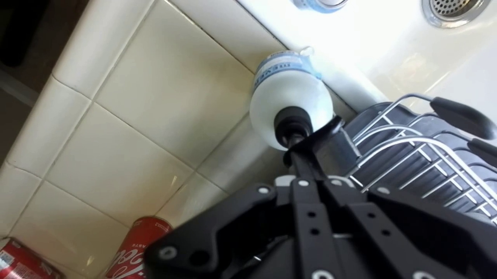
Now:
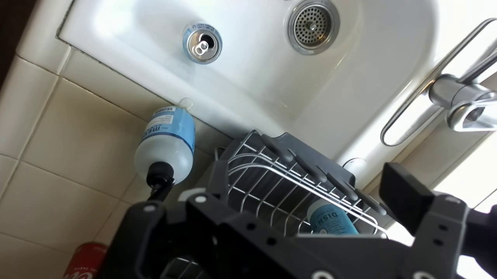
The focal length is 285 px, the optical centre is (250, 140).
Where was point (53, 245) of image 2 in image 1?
[110, 213]
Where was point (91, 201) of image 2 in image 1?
[162, 166]
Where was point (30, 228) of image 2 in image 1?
[89, 187]
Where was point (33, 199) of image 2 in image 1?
[99, 152]
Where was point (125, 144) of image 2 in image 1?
[217, 99]
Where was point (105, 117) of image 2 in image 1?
[202, 58]
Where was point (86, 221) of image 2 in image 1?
[152, 190]
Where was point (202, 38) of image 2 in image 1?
out of view
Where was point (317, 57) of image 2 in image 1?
[454, 31]
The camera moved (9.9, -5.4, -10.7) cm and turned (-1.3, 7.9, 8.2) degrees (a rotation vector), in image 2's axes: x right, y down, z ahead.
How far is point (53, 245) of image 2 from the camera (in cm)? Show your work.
Same point in image 1: (110, 213)
Lens distortion: small
Without the rotation = (110, 213) rotated by (1.3, -7.9, -8.2) degrees = (71, 235)
Disparity in x = 71 − 53 = 18 px
Pixels from centre = 71 − 250 = -179 px
Depth = (focal length × move right − pixels from centre × move ahead) / disparity = (285 × 9.9 − (-179) × (-10.7)) / 18 = (2821.5 − 1915.3) / 18 = 906.2 / 18 = 50.3 cm
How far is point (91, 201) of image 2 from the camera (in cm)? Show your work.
Same point in image 1: (162, 166)
Lens distortion: small
Without the rotation = (162, 166) rotated by (1.3, -7.9, -8.2) degrees = (122, 177)
Disparity in x = 122 − 91 = 31 px
Pixels from centre = 122 − 250 = -128 px
Depth = (focal length × move right − pixels from centre × move ahead) / disparity = (285 × 9.9 − (-128) × (-10.7)) / 31 = (2821.5 − 1369.6) / 31 = 1451.9 / 31 = 46.8 cm
